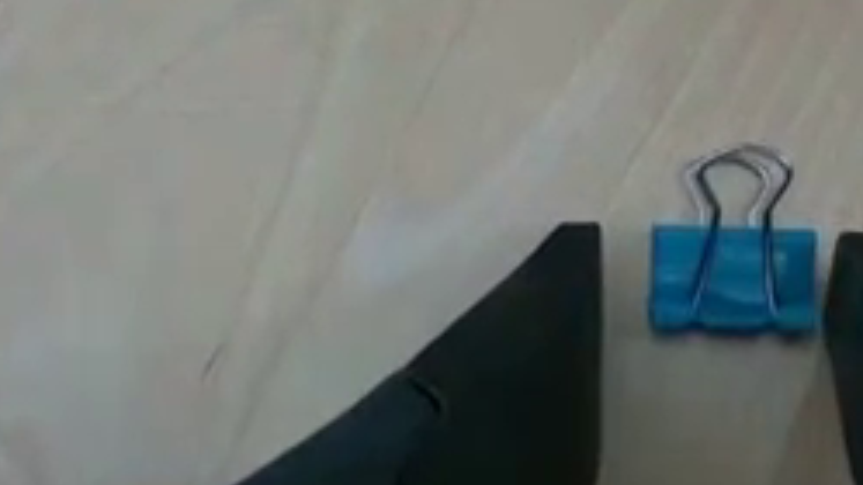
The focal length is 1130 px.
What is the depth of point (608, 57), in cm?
11.8
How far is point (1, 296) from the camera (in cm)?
10.7
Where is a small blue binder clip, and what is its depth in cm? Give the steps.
Position in the image: (729, 271)
Opposite edges: (733, 147), (733, 330)
Size in the image = 330 − 147 = 183 px
Real size ≈ 1.9 cm
Depth = focal length × real size ÷ size in the image = 1130 × 1.9 ÷ 183 = 11.7 cm
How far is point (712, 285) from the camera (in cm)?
10.8
